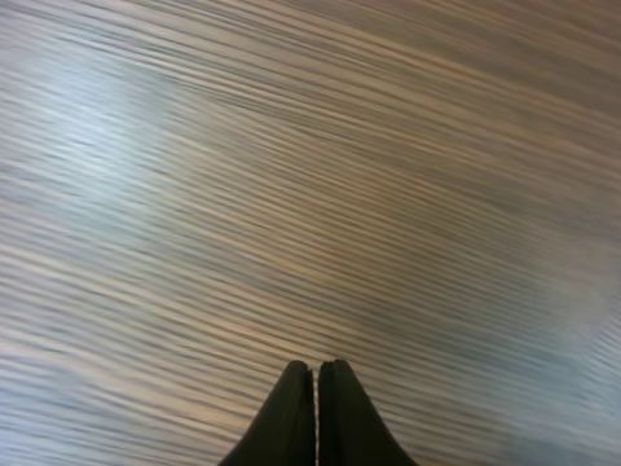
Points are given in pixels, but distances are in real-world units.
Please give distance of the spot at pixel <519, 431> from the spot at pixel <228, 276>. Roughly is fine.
11 centimeters
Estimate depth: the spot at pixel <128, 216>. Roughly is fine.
13 centimeters
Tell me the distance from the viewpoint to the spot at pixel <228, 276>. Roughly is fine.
13 centimeters
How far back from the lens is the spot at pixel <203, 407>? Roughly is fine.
13 centimeters
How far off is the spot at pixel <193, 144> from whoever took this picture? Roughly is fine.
13 centimeters
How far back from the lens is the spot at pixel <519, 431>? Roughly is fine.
14 centimeters
